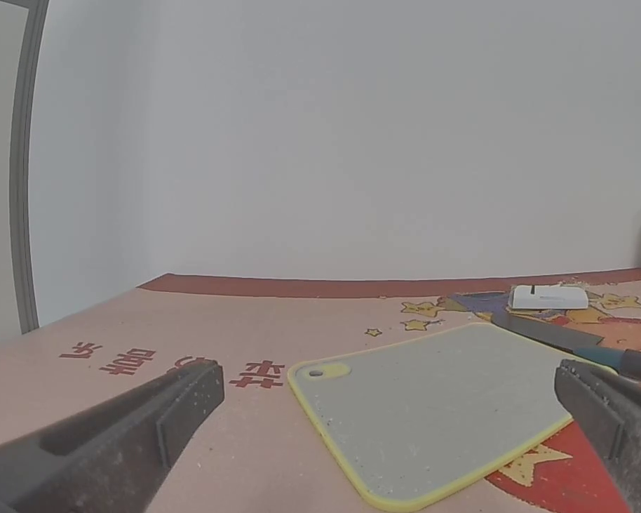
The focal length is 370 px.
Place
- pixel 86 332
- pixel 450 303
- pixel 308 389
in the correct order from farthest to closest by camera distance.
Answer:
1. pixel 450 303
2. pixel 86 332
3. pixel 308 389

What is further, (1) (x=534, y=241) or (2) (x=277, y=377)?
(1) (x=534, y=241)

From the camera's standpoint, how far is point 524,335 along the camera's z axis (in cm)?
38.6

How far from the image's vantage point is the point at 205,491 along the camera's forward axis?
206mm

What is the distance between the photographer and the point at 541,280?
0.621 m

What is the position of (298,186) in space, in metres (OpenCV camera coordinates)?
(-0.043, -0.131, 0.683)

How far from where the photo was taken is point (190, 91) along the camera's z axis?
2.240 feet

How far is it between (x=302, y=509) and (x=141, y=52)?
84.3 cm

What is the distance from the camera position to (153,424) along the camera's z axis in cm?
8.0

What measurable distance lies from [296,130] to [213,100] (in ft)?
0.599

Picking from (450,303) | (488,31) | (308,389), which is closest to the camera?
(308,389)

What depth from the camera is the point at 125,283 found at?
0.759 meters

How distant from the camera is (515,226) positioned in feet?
2.095

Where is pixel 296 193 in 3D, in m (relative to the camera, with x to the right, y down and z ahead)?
(-0.047, -0.118, 0.686)

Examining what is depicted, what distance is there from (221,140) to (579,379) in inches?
27.98

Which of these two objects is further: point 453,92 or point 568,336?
point 453,92

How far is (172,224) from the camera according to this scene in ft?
2.385

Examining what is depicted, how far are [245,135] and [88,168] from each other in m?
0.377

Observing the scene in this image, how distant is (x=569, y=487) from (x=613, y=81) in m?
0.785

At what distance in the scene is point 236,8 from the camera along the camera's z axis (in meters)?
0.644

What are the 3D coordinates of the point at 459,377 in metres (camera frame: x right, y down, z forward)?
(0.123, 0.114, 0.317)

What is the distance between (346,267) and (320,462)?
0.480 meters
